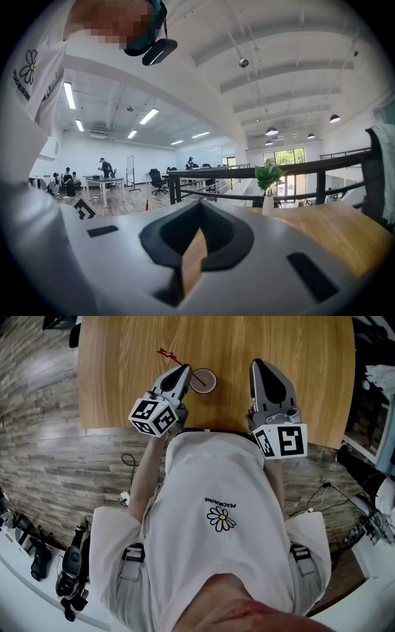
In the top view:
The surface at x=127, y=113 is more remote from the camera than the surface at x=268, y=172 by 10.1 ft.
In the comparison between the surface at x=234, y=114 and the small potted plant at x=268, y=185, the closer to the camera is the small potted plant at x=268, y=185.
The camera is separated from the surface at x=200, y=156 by 18.3 ft.
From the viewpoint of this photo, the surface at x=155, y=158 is 19.9 ft away.
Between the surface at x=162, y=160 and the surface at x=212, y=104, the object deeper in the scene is the surface at x=162, y=160.
